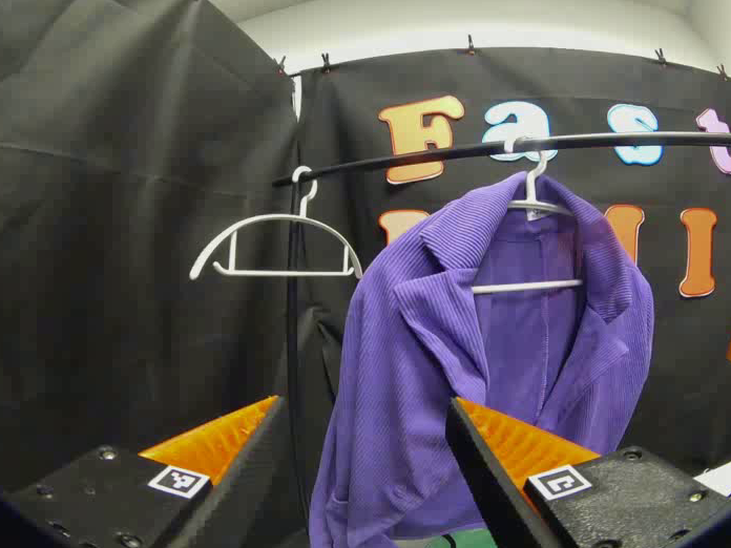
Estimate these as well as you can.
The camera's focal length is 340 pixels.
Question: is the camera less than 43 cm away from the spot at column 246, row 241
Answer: no

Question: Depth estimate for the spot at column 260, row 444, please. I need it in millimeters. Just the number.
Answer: 109

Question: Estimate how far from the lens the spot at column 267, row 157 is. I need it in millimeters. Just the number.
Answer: 977

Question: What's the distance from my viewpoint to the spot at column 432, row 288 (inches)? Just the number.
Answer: 10.4

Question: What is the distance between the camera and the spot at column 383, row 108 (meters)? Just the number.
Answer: 1.066

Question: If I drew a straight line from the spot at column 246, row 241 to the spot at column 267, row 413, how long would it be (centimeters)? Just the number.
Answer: 80.8

